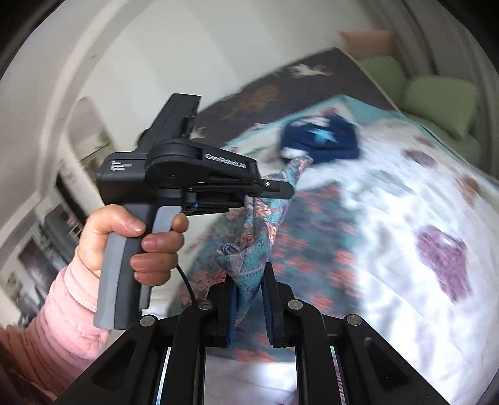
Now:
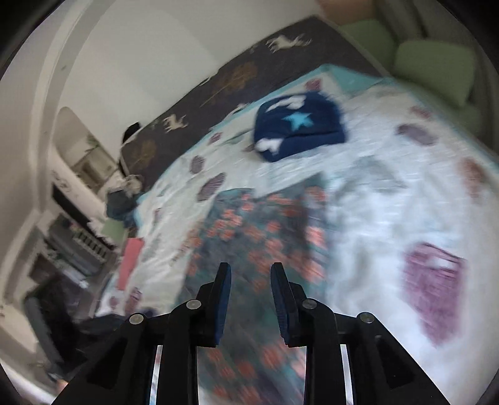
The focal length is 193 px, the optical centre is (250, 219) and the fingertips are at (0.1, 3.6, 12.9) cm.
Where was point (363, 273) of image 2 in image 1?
[386, 244]
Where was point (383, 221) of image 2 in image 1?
[397, 213]
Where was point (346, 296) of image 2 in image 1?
[375, 260]
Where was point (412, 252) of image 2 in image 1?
[422, 233]
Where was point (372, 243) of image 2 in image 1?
[390, 226]
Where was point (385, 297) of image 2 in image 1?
[406, 261]
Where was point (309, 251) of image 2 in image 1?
[338, 230]
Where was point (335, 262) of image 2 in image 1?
[361, 237]
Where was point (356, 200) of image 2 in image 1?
[373, 198]
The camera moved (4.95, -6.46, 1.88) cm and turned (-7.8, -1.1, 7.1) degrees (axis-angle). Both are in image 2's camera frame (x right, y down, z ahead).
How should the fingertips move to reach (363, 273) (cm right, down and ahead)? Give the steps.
Same point in image 1: (386, 244)
Lens distortion: too large to triangulate
Depth by eye ≈ 15.4 cm
Right of the camera ≈ 10.7 cm
Down from the camera ≈ 5.1 cm
From the fingertips = (right, down, depth) - fingertips = (10.7, 5.1, 15.4) - (0.1, 3.6, 12.9) = (10.6, 1.5, 2.5) cm
If I closed now, would that point be between the fingertips? no
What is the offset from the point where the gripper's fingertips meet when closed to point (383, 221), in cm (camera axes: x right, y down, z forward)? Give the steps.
Same point in image 1: (397, 213)
Lens distortion: too large to triangulate
Depth by eye ≈ 18.4 cm
Right of the camera ≈ 15.3 cm
Down from the camera ≈ 0.3 cm
From the fingertips = (right, down, depth) - fingertips = (15.3, 0.3, 18.4) - (0.1, 3.6, 12.9) = (15.2, -3.3, 5.5) cm
If I closed now, would that point be between the fingertips? no
